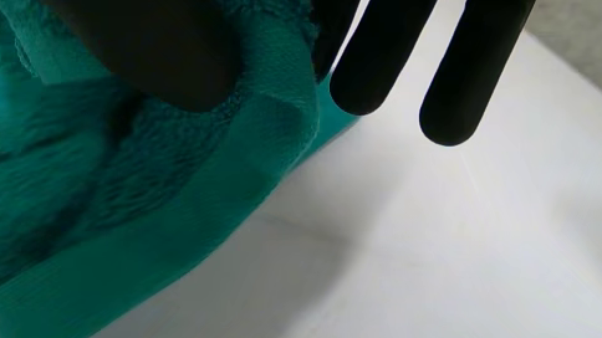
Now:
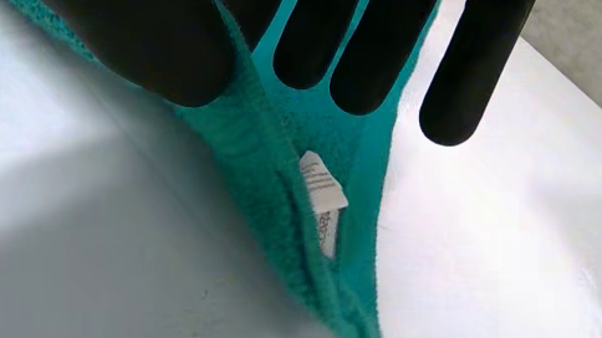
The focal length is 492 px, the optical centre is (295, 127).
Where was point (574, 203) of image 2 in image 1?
[595, 210]
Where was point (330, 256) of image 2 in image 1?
hidden
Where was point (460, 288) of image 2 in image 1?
[492, 315]
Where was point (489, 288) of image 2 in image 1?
[519, 312]
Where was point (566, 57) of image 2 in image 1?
[577, 52]
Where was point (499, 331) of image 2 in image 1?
out of view
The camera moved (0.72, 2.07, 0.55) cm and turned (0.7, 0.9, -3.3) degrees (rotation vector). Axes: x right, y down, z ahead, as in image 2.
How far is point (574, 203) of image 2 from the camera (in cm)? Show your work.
In image 1: (595, 210)
Lens distortion: small
Without the rotation = (595, 210) rotated by (-0.7, -0.9, 3.3) degrees = (580, 232)
Disparity in y = 232 − 203 = 29 px
Pixels from centre = 232 − 127 = 105 px
Depth = (focal length × move down − pixels from centre × move ahead) ÷ disparity = (492 × 2.07 − 105 × 0.55) ÷ 29 = (1018.44 − 57.75) ÷ 29 = 960.69 ÷ 29 = 33.1 cm
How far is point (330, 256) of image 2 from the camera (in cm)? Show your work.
In image 1: hidden, so can't triangulate
Depth ≈ 17.6 cm
